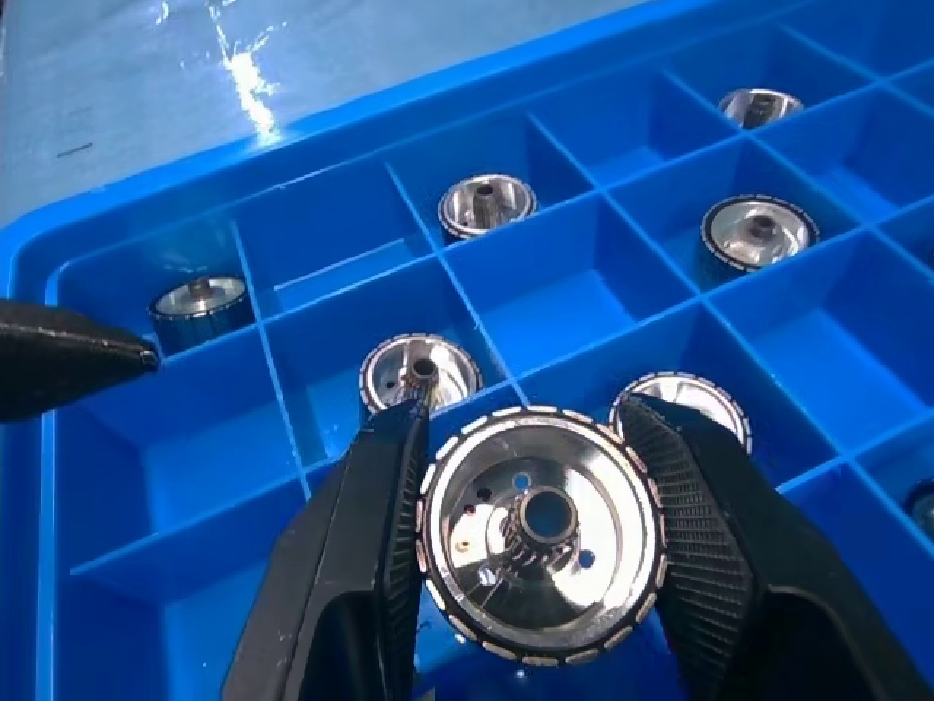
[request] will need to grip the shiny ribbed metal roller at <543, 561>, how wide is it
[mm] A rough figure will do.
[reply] 35mm
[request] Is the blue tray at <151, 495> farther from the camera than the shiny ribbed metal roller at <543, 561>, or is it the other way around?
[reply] The blue tray
